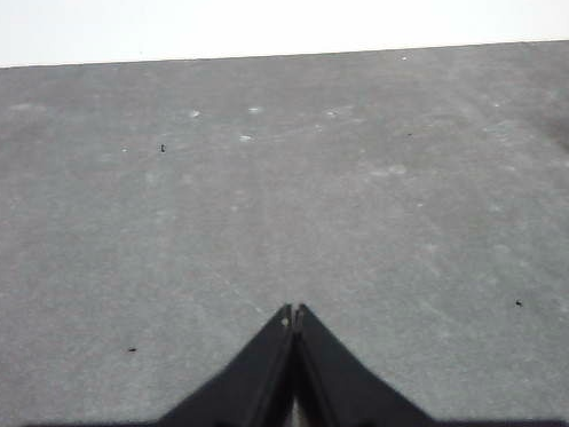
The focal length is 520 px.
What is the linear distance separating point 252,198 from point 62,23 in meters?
0.45

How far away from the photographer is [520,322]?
0.29m

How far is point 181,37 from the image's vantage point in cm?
70.8

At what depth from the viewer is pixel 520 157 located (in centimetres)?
45.6

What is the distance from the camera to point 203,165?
45.3 centimetres

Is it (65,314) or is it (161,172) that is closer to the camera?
(65,314)

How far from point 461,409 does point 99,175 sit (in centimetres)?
33.3

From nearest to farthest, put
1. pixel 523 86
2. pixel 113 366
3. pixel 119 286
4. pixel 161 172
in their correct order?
pixel 113 366 < pixel 119 286 < pixel 161 172 < pixel 523 86

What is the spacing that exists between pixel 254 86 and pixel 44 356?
0.43m

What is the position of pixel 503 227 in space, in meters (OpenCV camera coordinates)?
(0.155, 0.010, 0.366)

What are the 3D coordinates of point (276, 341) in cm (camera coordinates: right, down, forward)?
(-0.2, 2.6, 10.7)

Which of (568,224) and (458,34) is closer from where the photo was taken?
(568,224)

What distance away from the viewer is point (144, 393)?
0.831ft

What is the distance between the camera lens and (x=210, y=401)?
0.276 ft

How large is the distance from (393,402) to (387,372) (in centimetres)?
18.6

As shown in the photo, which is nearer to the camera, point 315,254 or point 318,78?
point 315,254

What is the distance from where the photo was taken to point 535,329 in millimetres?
284

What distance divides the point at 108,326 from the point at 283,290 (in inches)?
3.98

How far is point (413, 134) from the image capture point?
0.50m

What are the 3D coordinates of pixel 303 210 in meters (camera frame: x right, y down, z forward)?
(0.015, -0.003, 0.390)

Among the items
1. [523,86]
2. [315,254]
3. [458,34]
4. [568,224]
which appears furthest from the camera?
[458,34]

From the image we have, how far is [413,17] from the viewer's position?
73.0cm

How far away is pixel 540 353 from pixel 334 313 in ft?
0.36
